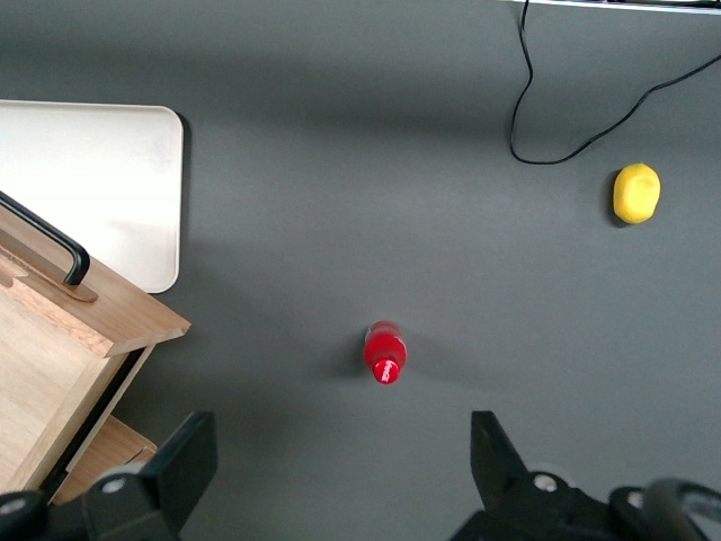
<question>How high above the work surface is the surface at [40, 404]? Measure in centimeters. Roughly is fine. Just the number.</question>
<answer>21</answer>
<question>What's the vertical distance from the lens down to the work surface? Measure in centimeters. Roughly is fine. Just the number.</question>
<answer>63</answer>
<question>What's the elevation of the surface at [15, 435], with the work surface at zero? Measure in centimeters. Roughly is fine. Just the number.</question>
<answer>21</answer>
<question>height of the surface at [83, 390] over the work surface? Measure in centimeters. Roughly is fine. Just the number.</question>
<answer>28</answer>
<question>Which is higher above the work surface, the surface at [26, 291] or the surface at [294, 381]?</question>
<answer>surface at [26, 291]</answer>
